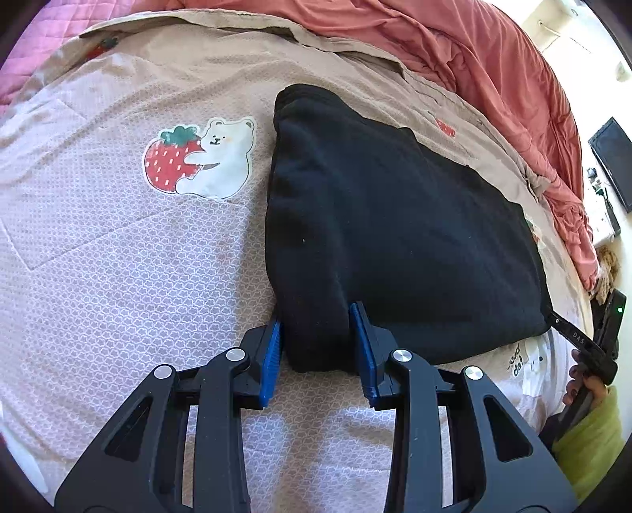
Give the depth of point (295, 122) relative to the camera.
Options: 0.338 m | 0.161 m
Answer: 0.161 m
Depth reading at point (471, 79)?
Options: 0.135 m | 0.401 m | 0.691 m | 0.233 m
Answer: 0.401 m
Looking at this photo, what's the depth of point (281, 247)?
Options: 0.174 m | 0.124 m
Answer: 0.124 m
How far off is point (158, 93) from whoever took this picture?
Options: 0.049 m | 0.087 m | 0.158 m
Answer: 0.158 m
Guess how far point (262, 307) is from the lens.
Options: 0.124 m | 0.084 m
Answer: 0.124 m
